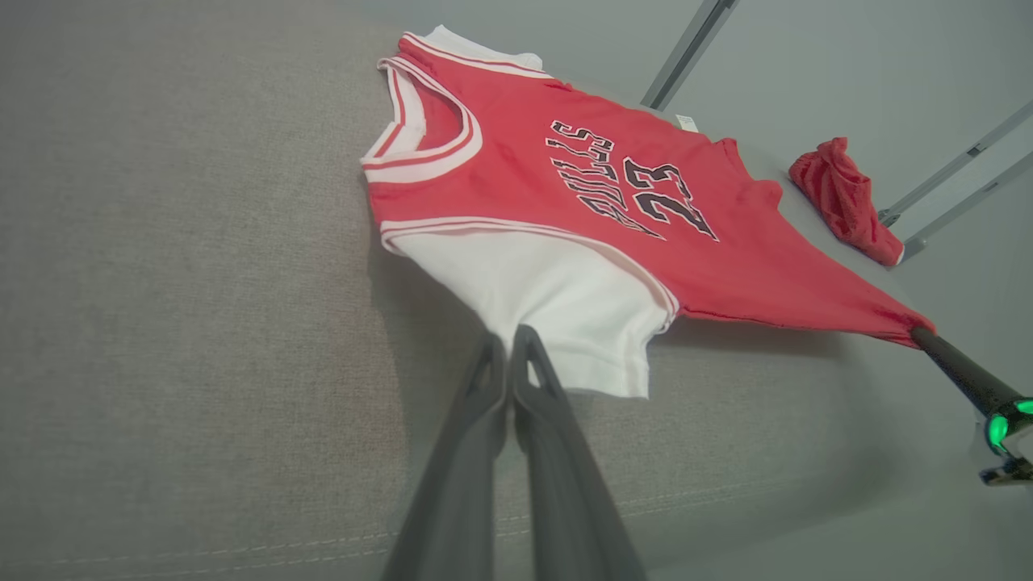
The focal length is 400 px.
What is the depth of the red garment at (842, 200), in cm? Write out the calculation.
Real size: about 17.0 cm
Opposite edges: (814, 151), (879, 262)
Apparent size = sqrt((879 - 814)^2 + (262 - 151)^2) = 129 px
Distance from the camera = focal length * real size / apparent size = 400 * 17.0 / 129 = 52.7 cm
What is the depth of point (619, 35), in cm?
71.4
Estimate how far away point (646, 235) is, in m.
0.291
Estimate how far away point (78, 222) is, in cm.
16.8
